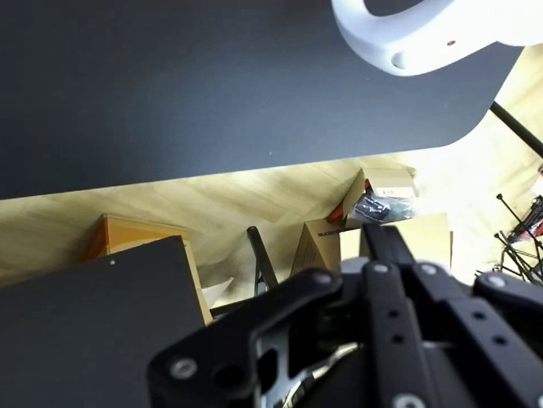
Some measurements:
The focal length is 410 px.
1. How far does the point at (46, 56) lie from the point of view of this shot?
0.335 m.
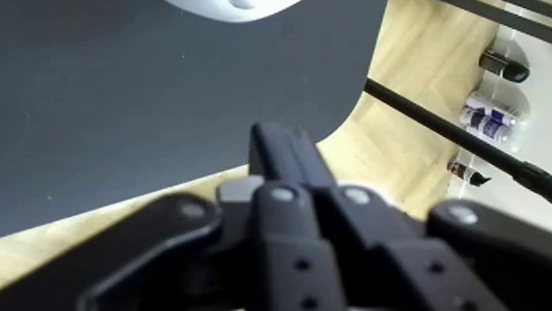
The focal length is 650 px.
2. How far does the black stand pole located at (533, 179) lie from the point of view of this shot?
0.987 m.
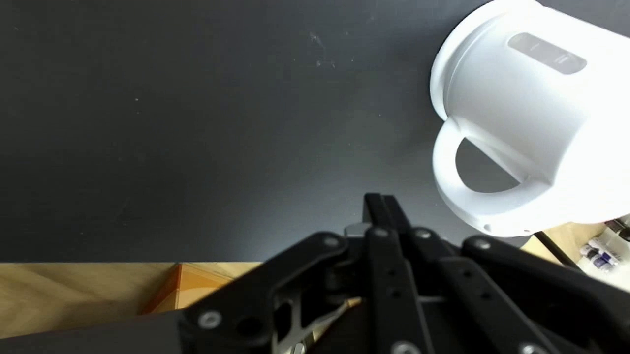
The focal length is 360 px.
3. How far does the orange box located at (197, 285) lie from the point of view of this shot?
1.395 m.
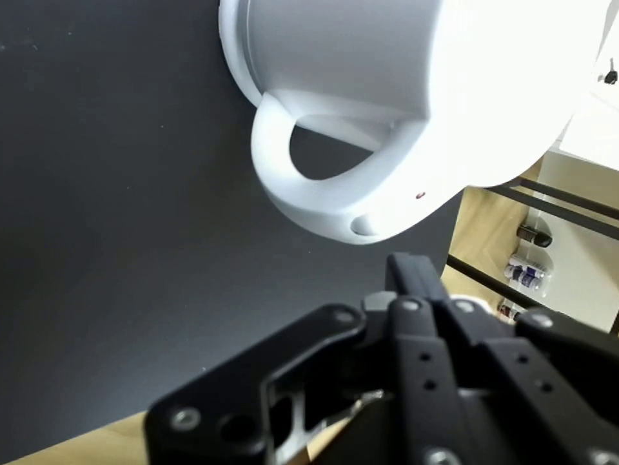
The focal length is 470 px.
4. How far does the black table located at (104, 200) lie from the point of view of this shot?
0.304 m.
